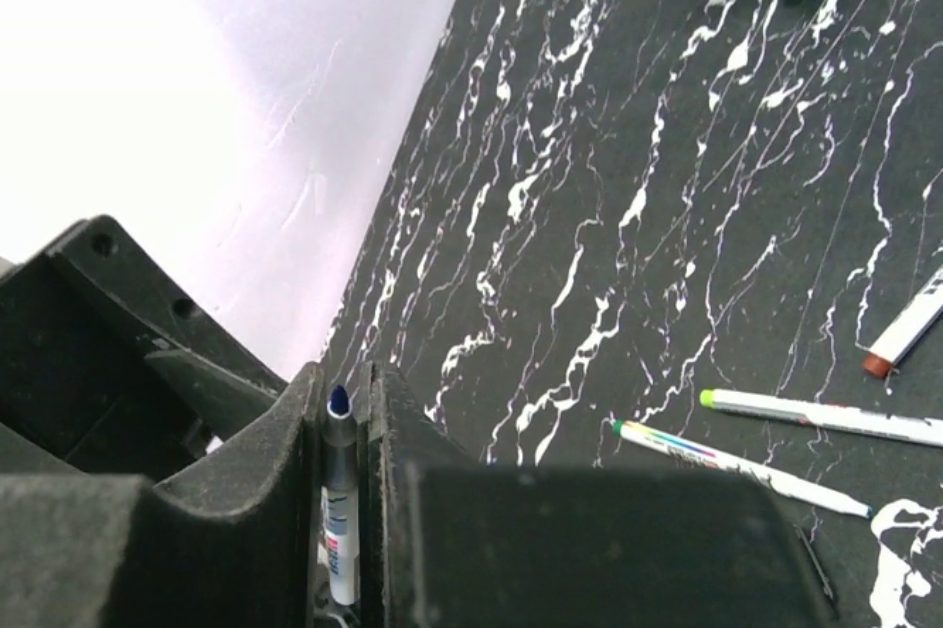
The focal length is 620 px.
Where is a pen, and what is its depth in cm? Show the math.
Pixel: (795, 488)
Edge pixels: (615, 425), (870, 514)
Size in pixels = √((870 - 615)² + (514 - 425)²) = 270 px
True size ≈ 12.5 cm
Depth = focal length · true size / size in pixels = 620 · 12.5 / 270 = 28.7 cm
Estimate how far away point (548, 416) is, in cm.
41.4
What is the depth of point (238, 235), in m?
0.710
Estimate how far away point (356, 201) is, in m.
0.761
